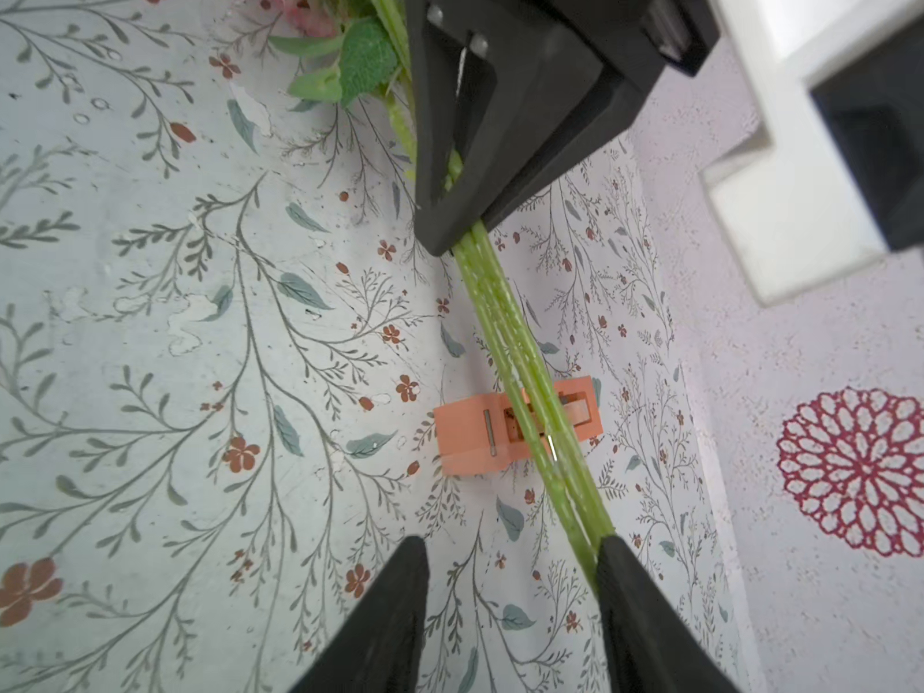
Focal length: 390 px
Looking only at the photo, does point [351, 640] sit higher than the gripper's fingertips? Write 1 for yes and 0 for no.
0.
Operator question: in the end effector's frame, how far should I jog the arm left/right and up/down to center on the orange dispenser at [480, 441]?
22mm left and 68mm down.
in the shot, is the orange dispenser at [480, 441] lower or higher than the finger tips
Higher.
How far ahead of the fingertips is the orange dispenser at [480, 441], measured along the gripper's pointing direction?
121mm.
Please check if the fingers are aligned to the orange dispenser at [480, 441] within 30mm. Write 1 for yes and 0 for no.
0
